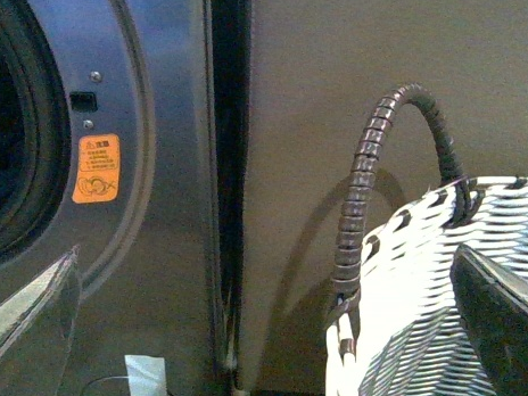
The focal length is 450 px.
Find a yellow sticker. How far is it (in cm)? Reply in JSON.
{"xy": [99, 156], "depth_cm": 33.9}
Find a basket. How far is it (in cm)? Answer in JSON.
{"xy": [411, 370], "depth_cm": 39.7}
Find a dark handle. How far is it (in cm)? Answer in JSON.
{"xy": [352, 224], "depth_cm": 19.9}
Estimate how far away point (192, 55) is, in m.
0.29
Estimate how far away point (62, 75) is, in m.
0.31
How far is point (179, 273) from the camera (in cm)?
38.5
